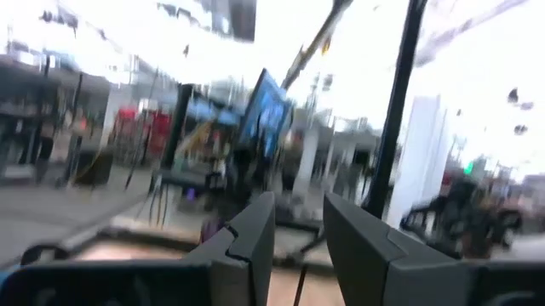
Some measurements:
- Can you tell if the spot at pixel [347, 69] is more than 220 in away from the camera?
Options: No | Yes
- No
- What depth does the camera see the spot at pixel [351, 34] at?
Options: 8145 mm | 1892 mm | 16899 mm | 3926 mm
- 3926 mm
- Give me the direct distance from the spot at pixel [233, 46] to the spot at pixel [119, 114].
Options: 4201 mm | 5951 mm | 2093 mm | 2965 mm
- 2093 mm
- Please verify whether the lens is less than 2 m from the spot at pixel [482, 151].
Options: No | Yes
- No
